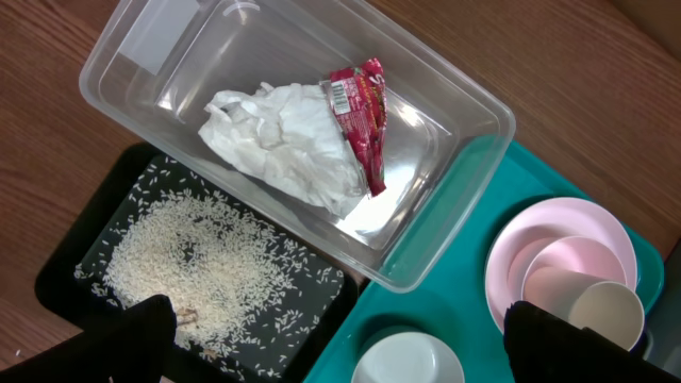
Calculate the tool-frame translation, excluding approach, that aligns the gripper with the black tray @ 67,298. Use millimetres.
Left by 287 millimetres, then down by 184 millimetres.
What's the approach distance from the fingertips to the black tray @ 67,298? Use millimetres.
Approximately 200 millimetres.
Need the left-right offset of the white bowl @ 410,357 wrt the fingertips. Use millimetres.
Right by 78 millimetres.
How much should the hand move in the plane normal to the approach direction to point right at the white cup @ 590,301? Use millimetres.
Right by 230 millimetres, then down by 158 millimetres.
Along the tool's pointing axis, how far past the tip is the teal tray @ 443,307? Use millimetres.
Approximately 231 millimetres.
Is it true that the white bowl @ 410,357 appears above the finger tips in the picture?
No.
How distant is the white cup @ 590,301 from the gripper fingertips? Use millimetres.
Approximately 327 millimetres.
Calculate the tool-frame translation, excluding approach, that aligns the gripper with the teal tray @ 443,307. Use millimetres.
Right by 118 millimetres, then down by 225 millimetres.
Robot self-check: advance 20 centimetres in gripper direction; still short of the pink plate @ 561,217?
Yes.
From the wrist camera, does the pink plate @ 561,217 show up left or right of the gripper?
Right.
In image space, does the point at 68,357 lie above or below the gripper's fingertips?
Below.
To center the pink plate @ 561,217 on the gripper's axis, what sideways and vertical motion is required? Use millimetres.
Right by 254 millimetres, then down by 129 millimetres.
